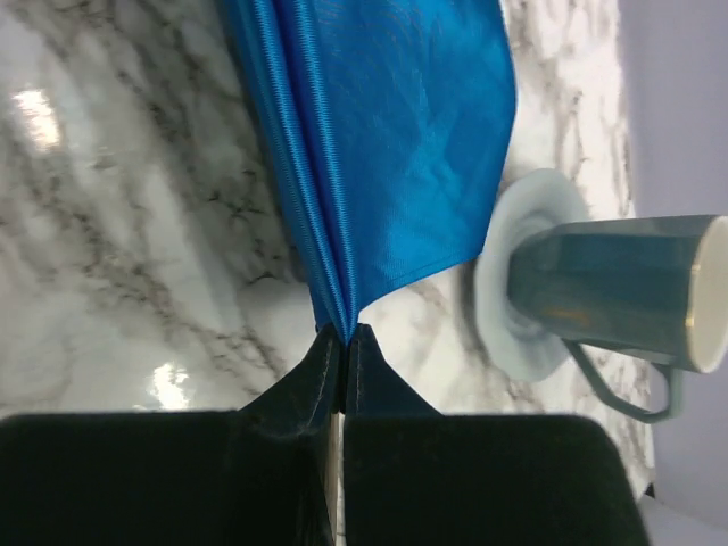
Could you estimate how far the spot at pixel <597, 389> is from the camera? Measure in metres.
0.282 m
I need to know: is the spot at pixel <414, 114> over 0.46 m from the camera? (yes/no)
no
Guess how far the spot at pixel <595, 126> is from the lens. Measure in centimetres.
37.8 cm
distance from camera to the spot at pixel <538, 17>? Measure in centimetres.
31.6 cm
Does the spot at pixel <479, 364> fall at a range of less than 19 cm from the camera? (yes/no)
no
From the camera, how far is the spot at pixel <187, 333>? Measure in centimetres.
18.8 cm
